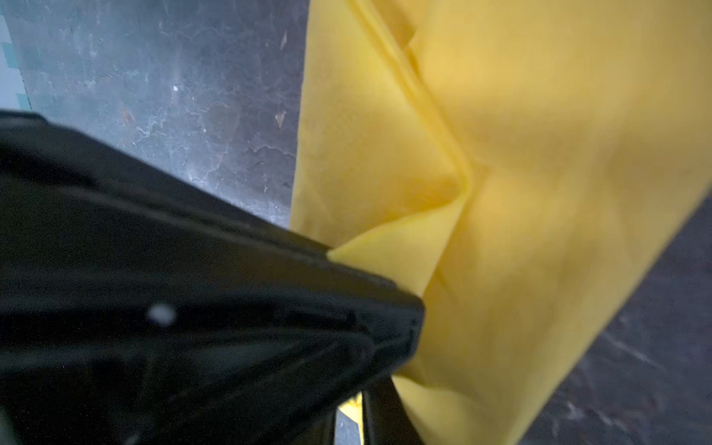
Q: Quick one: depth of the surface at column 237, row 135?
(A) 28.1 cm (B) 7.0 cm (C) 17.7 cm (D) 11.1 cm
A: D
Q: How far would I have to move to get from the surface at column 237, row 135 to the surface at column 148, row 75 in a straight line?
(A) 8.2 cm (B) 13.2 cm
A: A
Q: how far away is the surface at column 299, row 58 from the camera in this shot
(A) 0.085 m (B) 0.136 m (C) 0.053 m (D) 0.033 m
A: A
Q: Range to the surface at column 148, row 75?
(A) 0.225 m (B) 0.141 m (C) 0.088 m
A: B
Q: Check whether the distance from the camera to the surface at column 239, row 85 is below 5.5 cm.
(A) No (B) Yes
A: A
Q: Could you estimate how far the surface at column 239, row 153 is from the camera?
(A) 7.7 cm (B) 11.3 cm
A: B
